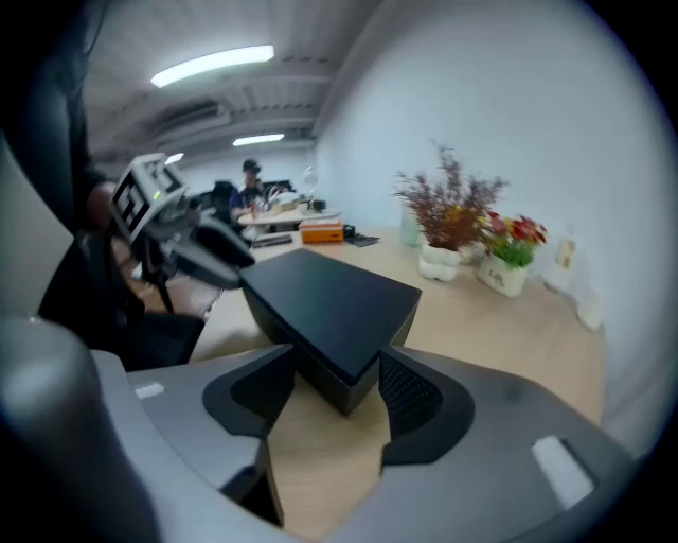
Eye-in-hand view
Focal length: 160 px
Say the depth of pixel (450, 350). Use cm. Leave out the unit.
18.8
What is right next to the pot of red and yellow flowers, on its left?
A white pot with reddish-brown foliage
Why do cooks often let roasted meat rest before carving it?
Resting helps the meat hold on to more of its juices when it is cut.
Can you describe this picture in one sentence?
A gripper reaches around a black box on a table in an office-like room, with potted plants by the wall and a person in the background.
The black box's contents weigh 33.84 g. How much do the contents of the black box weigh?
33.84 g
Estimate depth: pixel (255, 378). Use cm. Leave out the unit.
5.9
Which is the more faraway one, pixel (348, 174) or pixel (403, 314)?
pixel (348, 174)
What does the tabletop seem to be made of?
Light-coloured wood or wood laminate
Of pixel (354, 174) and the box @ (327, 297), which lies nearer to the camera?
box @ (327, 297)
